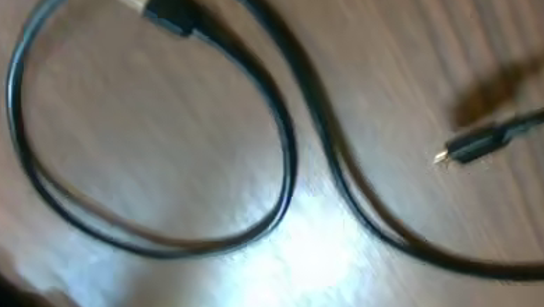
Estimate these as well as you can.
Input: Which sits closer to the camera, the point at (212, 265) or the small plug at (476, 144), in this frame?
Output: the small plug at (476, 144)
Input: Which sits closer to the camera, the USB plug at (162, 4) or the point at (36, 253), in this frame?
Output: the USB plug at (162, 4)
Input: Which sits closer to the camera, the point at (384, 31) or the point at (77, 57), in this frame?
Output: the point at (384, 31)
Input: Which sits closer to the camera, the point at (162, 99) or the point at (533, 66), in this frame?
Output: the point at (533, 66)
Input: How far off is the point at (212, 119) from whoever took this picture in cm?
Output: around 22 cm
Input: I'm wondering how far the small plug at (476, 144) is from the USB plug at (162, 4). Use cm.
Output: around 15 cm
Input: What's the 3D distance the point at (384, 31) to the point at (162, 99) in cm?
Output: around 11 cm
